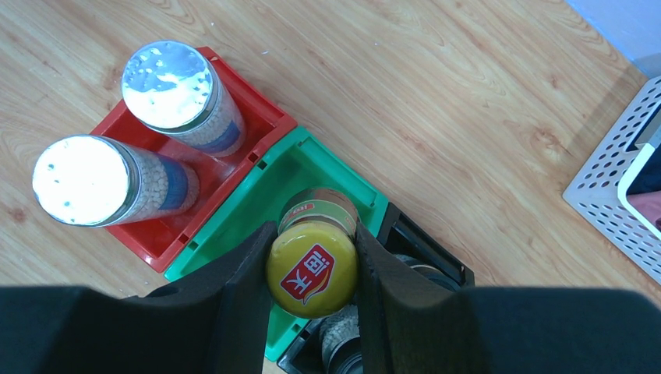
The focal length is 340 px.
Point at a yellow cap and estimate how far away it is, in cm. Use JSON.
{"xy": [312, 256], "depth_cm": 11.1}
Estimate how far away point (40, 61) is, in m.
0.34
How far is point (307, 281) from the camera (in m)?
0.11
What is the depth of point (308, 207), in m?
0.13
